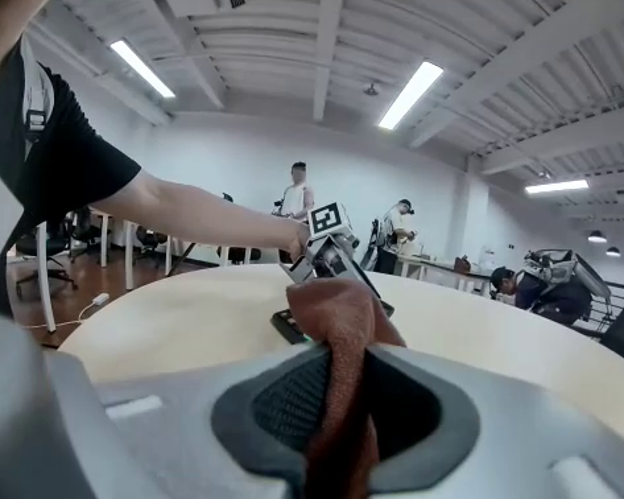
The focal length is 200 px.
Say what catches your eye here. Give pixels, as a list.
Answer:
- cloth (341, 329)
- calculator (288, 329)

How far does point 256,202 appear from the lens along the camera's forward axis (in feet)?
10.815

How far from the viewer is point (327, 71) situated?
194.0 cm

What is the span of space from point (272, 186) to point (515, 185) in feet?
17.173

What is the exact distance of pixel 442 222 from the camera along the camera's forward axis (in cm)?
325.2

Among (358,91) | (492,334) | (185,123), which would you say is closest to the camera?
(492,334)

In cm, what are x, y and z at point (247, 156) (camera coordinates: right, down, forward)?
(-113.7, -156.3, 321.8)

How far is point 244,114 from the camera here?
3.116 metres

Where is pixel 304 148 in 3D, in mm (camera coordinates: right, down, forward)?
(-174, -1698, 3176)

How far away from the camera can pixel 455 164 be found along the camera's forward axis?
10.154 ft

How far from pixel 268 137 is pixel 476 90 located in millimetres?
3125

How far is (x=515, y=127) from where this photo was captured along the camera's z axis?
171.1 centimetres

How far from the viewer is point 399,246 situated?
2550 mm

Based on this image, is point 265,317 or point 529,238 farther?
point 529,238

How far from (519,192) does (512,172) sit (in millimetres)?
668

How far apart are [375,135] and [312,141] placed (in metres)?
1.125

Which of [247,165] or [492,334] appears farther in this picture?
[247,165]

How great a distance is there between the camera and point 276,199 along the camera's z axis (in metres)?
3.283
